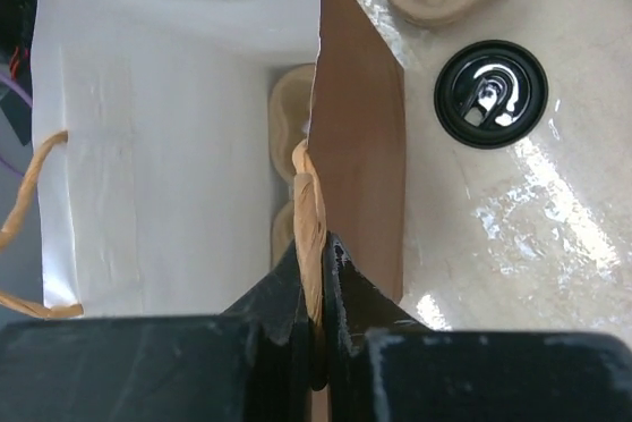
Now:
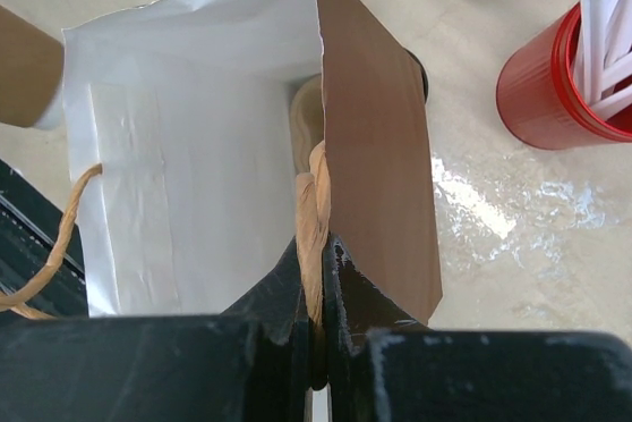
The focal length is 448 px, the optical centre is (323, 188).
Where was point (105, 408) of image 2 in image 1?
on the gripper
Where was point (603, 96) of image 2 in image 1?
out of view
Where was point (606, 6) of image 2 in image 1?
out of view
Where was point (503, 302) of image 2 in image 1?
hidden
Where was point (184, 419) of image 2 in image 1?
on the gripper
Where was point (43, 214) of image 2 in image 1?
hidden
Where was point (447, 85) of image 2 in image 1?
[612, 114]
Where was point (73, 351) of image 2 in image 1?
on the gripper
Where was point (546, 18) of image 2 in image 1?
out of view
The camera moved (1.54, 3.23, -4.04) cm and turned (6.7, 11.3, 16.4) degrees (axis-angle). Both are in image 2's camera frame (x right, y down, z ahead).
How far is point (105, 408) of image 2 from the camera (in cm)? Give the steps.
Match in image 1: it moves with the camera, so can't triangulate
Depth ≈ 3.0 cm
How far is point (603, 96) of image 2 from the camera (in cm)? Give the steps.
Match in image 1: out of view, so can't triangulate
Depth ≈ 34.2 cm
